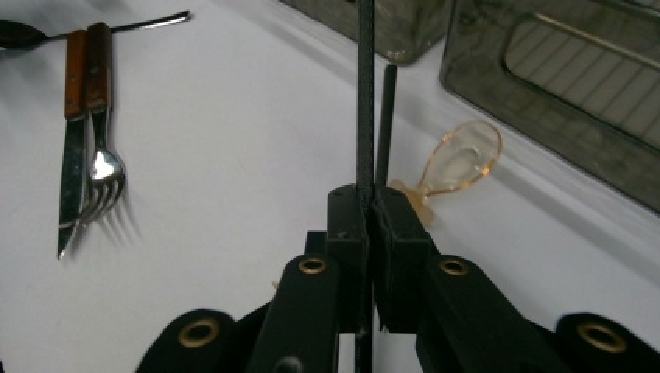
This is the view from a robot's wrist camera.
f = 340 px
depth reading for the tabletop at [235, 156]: 20.1 cm
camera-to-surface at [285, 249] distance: 16.8 cm
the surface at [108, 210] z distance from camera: 19.6 cm
